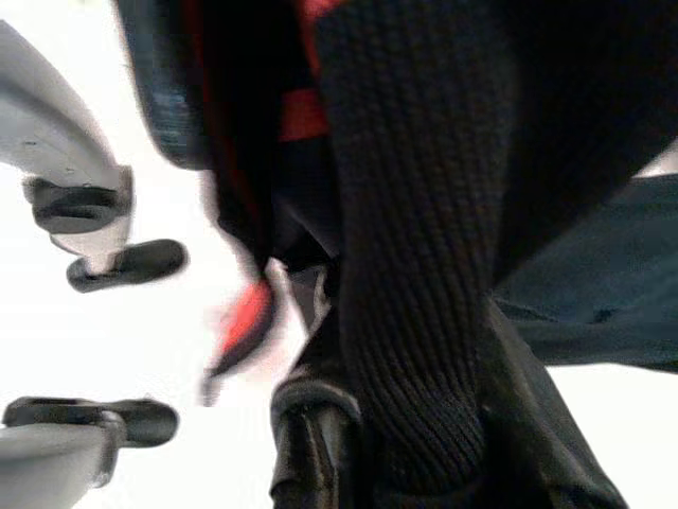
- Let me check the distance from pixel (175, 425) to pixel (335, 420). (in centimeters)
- 65.3 cm
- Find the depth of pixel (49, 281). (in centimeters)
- 63.8 cm
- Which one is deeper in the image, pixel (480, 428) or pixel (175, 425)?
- pixel (175, 425)
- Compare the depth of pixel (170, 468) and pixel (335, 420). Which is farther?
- pixel (170, 468)
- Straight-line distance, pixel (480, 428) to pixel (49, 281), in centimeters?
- 74.0 cm
